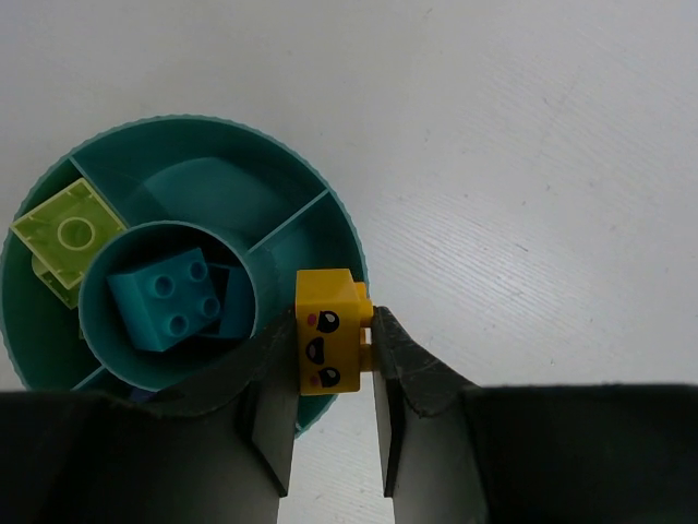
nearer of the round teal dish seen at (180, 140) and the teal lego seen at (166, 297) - The teal lego
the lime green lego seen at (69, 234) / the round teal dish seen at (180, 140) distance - 65 mm
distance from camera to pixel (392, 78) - 272 mm
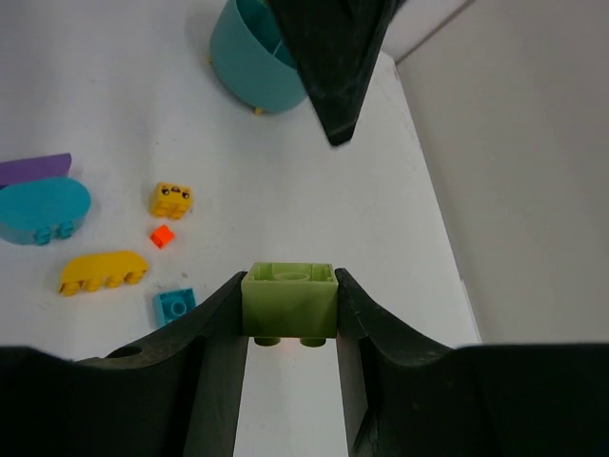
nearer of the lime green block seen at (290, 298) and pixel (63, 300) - The lime green block seen at (290, 298)
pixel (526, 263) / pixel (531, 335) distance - 113 mm
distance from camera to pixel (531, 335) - 583 mm
